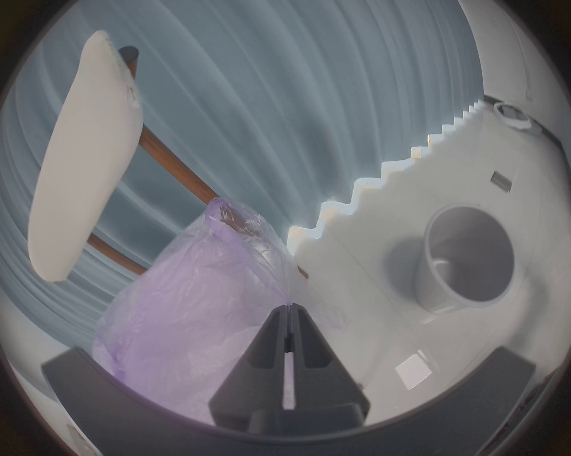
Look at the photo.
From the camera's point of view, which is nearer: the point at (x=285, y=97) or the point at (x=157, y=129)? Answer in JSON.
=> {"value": "point at (x=157, y=129)"}
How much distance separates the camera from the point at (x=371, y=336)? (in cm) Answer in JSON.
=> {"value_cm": 34.0}
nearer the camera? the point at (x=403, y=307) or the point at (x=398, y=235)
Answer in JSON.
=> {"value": "point at (x=403, y=307)"}
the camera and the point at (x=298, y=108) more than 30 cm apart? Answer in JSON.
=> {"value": true}
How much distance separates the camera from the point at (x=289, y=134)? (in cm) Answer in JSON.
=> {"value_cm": 43.8}
